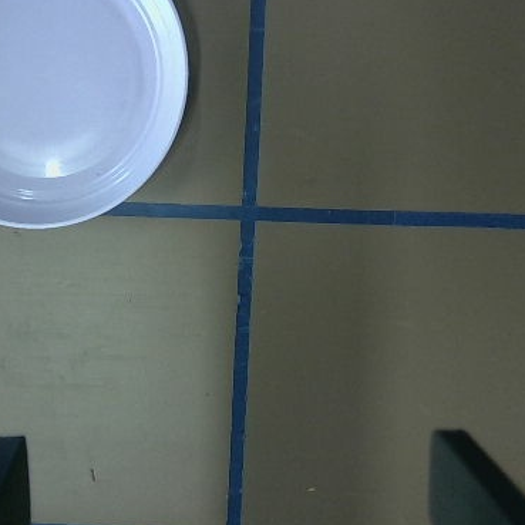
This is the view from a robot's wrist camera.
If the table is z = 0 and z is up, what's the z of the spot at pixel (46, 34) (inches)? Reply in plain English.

Relative to the table, the height of the spot at pixel (46, 34) is 0.0 in.

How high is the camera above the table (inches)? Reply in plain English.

The lens's height over the table is 17.4 in.

